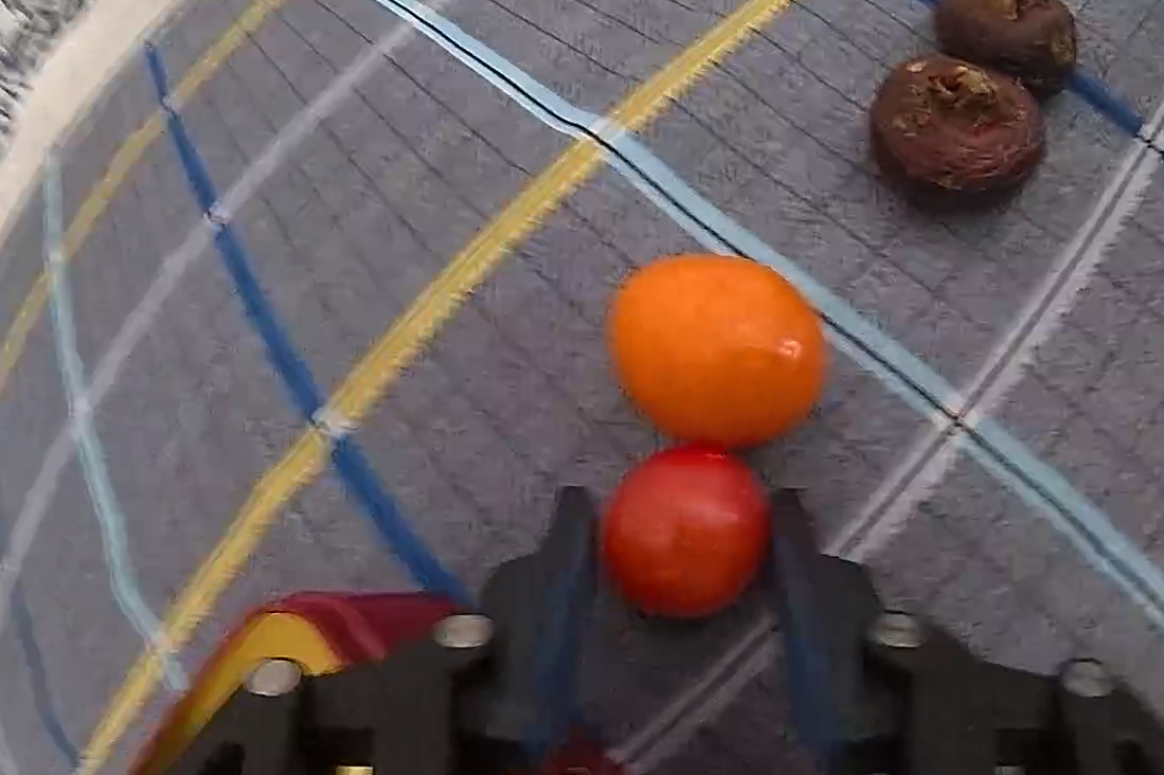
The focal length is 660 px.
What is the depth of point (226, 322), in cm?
17.2
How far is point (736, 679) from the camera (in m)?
0.12
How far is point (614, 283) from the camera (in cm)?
15.2
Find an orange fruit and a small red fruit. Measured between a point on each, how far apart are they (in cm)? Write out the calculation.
Orange fruit: at (716, 348), depth ≈ 10.9 cm
Small red fruit: at (684, 534), depth ≈ 10.3 cm
Difference in the image plane ≈ 3.0 cm
Depth difference = 10.9 − 10.3 = 0.6 cm
Distance = √(difference in the image plane² + depth difference²) = √(3.0² + 0.6²) = 3.1 cm
